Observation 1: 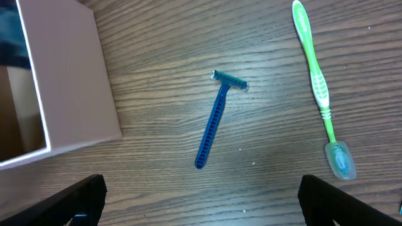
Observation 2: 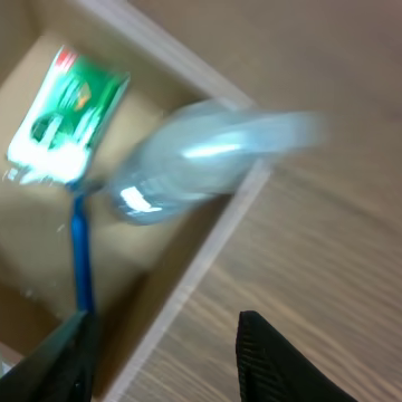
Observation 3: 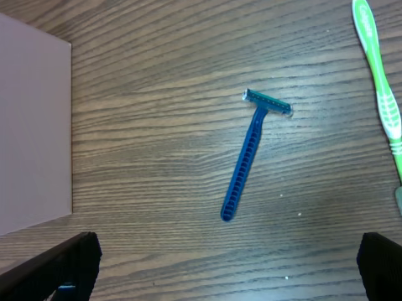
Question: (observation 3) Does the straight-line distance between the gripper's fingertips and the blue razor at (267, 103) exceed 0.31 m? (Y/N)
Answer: N

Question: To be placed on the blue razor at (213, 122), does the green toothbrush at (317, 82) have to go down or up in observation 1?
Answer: down

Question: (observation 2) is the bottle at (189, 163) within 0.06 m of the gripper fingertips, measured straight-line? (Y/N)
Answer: N

